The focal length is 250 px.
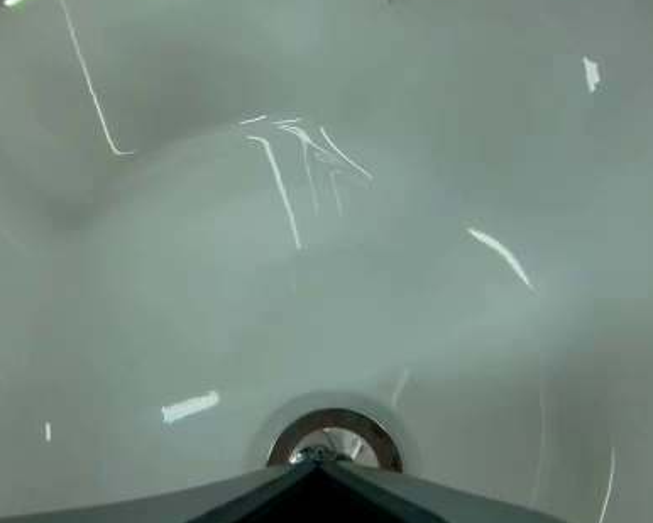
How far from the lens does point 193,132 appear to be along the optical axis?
0.455m

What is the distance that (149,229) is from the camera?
0.352 metres

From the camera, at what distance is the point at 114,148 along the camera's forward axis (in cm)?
42.4

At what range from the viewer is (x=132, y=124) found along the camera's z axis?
1.430 ft

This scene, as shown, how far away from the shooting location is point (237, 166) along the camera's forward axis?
15.88 inches
